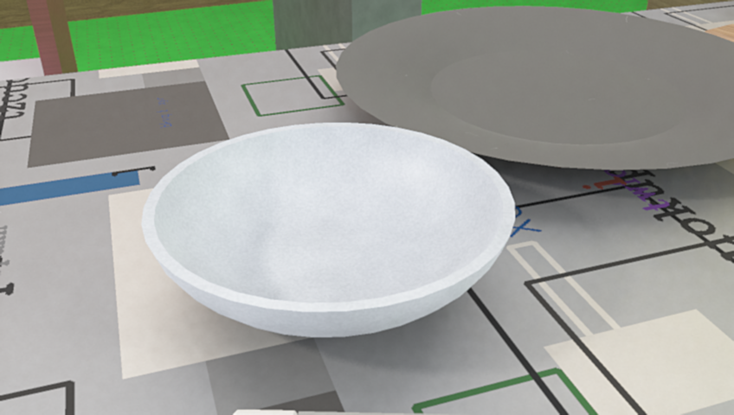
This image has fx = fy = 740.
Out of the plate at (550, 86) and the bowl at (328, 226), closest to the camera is the bowl.
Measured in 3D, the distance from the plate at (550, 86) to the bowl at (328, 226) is 15 centimetres.
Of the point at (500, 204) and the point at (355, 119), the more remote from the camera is the point at (355, 119).
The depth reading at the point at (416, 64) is 33 centimetres.
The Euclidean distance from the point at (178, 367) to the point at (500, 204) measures 9 centimetres.
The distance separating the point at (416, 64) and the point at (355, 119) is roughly 5 centimetres.
